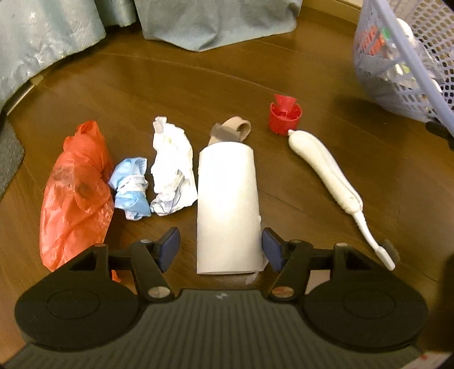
[request] In the actual world, the red cap seen at [286, 113] is how far from the paper roll seen at [229, 245], in centimetres? Round it. Format: JSON
[reply] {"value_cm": 14}
[request] I'd like to know the width of the paper roll seen at [229, 245]. Use centimetres. Round it. Format: JSON
[reply] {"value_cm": 4}
[request] What's the camera depth reading for the blue face mask seen at [130, 183], in centimetres? Round it. Format: JSON
[reply] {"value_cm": 15}
